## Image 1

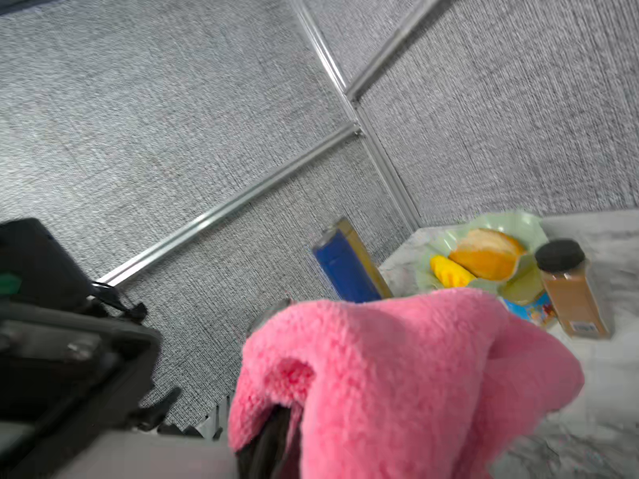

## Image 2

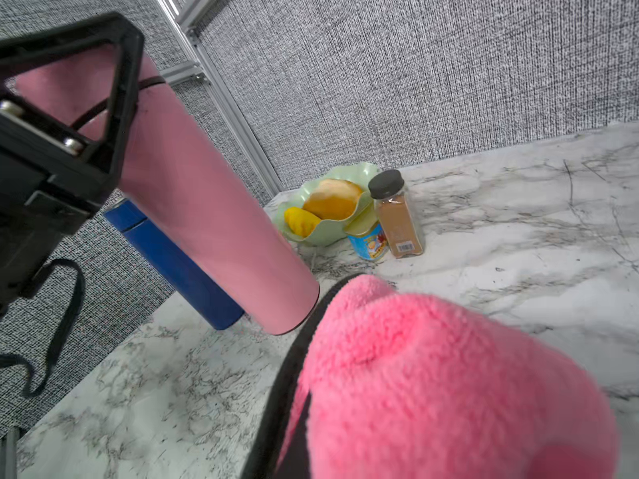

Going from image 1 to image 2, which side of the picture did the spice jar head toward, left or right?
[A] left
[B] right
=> A
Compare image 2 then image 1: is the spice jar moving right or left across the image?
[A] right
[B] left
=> A
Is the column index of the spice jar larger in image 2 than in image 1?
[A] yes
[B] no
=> B
